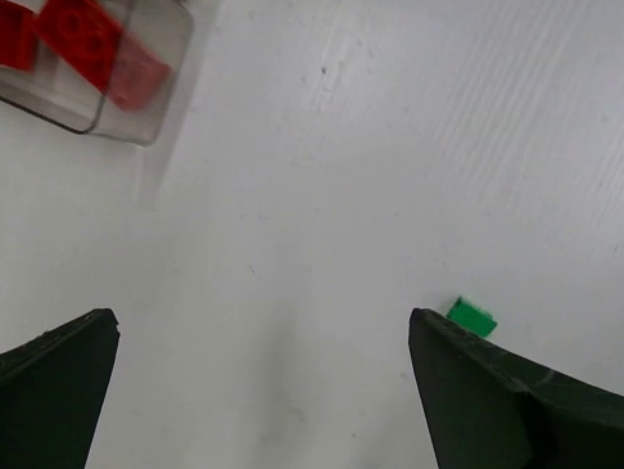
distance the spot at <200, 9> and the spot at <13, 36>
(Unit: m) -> 0.100 m
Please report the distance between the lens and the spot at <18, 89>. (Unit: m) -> 0.293 m
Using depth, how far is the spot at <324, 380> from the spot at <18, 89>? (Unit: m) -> 0.249 m
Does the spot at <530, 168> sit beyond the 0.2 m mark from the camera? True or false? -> true
